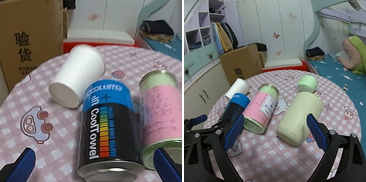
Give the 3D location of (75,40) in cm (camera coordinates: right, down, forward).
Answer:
(-13.4, -45.0, 126.0)

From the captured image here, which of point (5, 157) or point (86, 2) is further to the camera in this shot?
point (86, 2)

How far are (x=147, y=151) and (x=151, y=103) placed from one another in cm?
6.1

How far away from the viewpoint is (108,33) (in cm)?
143.7

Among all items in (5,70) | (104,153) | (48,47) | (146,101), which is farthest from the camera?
(5,70)

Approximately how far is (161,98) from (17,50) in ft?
3.17

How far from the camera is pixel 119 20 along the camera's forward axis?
1.48m

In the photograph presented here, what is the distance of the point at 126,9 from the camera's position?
139.4 centimetres

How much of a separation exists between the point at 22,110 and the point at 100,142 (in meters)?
0.15

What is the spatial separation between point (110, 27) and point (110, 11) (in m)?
0.18

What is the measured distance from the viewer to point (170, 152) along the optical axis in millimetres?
124

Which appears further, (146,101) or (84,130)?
(146,101)

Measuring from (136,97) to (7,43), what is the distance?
925mm

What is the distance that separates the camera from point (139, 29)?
4.821 ft

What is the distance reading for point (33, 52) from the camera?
0.92 m

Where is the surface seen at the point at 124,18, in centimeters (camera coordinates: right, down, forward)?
(35.6, -79.9, 146.0)

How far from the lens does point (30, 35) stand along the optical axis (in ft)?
2.73

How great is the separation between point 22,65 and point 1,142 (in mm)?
909

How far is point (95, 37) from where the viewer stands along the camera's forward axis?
51.94 inches

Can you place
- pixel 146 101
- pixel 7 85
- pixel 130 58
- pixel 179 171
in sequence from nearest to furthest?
pixel 179 171 → pixel 146 101 → pixel 130 58 → pixel 7 85

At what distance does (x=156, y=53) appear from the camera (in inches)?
16.26

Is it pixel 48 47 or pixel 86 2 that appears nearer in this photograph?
pixel 48 47

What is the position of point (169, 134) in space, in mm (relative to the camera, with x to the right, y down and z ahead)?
(76, 41, 125)
